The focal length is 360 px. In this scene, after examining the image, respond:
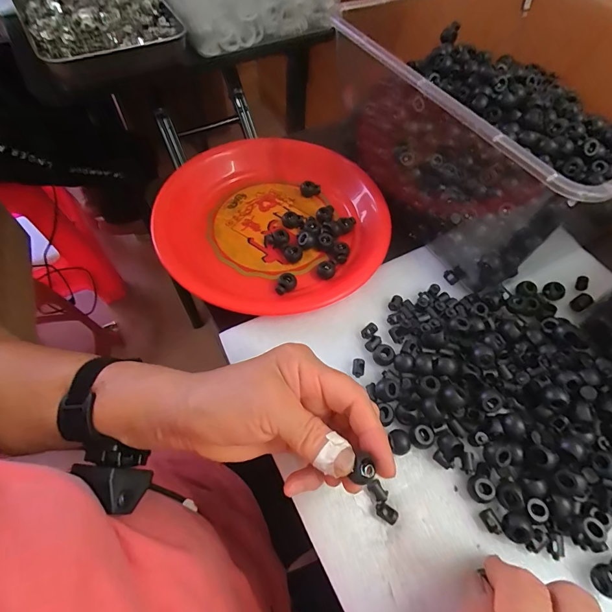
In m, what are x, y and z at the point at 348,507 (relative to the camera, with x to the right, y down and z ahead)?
(0.029, 0.139, 0.248)

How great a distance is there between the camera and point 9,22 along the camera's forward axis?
54.5 cm

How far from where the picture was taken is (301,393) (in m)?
0.223

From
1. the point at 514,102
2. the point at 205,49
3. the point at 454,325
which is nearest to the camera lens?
the point at 454,325

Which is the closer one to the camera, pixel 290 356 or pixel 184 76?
pixel 290 356

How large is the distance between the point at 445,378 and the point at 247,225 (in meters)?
0.241

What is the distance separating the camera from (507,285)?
349mm

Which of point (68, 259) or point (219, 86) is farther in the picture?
point (68, 259)

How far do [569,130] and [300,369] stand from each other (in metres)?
0.342

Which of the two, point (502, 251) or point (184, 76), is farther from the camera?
point (184, 76)

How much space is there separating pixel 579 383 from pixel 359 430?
179mm

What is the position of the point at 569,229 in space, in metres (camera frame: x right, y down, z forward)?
(0.282, -0.082, 0.387)

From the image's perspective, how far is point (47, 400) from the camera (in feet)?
0.881

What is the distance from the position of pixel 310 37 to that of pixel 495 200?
0.494 metres

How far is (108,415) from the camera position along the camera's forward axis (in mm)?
247

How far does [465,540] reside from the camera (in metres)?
0.240

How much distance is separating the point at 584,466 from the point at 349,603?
184mm

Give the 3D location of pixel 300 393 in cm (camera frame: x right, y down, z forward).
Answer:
(-0.3, 5.4, 22.3)

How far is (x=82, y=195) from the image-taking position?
3.341 feet

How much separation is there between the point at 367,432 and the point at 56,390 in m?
0.229

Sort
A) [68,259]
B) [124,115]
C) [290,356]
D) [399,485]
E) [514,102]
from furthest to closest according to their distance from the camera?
[68,259]
[124,115]
[514,102]
[399,485]
[290,356]

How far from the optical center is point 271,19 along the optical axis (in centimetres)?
56.4

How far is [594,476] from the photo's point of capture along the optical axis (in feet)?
0.798
